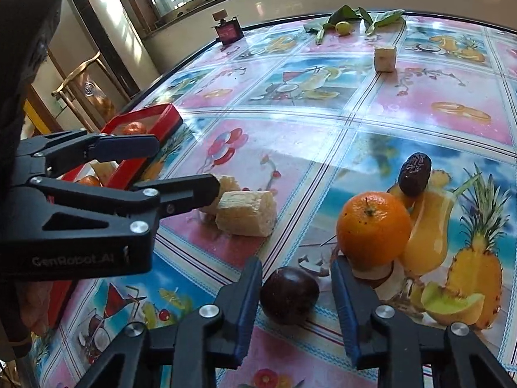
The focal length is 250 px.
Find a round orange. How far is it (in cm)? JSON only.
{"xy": [374, 224], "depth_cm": 10.3}
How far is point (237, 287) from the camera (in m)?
0.09
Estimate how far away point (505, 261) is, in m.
0.10
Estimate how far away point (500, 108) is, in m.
0.16
